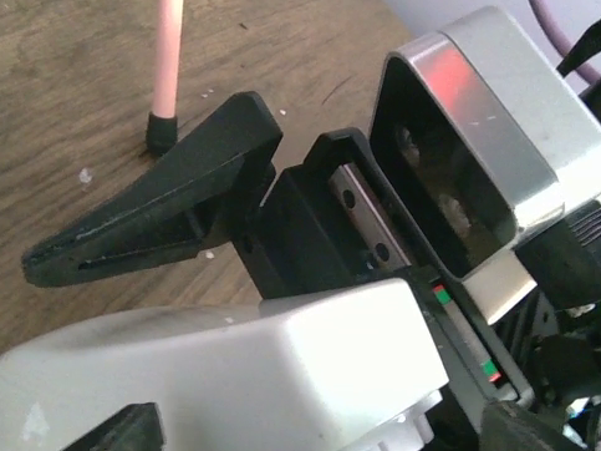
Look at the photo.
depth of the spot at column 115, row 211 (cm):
13.0
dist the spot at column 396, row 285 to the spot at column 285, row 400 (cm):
3.5
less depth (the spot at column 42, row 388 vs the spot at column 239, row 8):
spot at column 42, row 388
